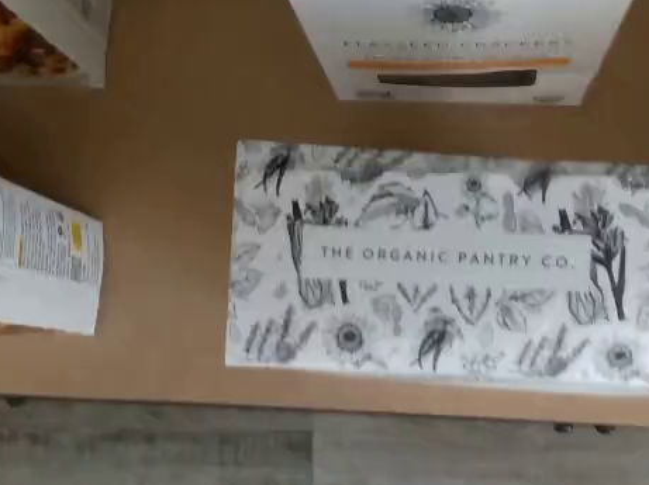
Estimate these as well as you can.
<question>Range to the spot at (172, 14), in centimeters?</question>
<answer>It's roughly 45.1 cm from the lens.</answer>
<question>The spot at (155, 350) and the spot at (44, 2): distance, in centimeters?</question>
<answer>17.0 cm or so.</answer>
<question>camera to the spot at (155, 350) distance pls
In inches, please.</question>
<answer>Its depth is about 16.8 in.</answer>
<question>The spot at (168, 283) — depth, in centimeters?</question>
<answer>42.9 cm.</answer>
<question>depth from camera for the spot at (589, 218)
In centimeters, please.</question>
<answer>About 21.8 cm from the camera.</answer>
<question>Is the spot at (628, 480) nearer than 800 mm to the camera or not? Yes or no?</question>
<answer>yes</answer>
